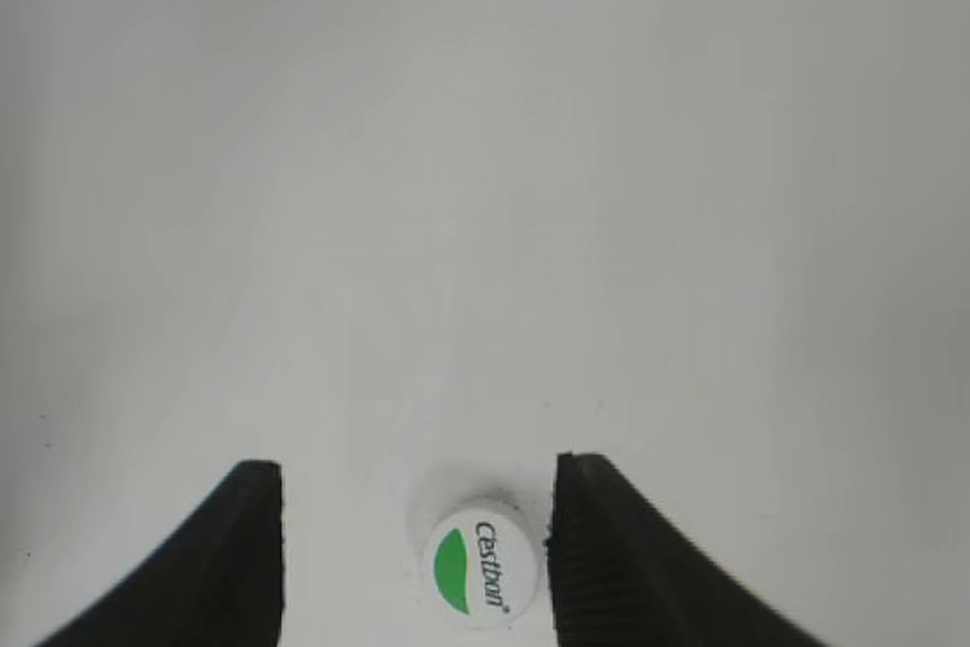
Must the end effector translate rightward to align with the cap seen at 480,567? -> yes
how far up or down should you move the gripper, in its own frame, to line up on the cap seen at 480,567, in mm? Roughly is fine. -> down by 71mm
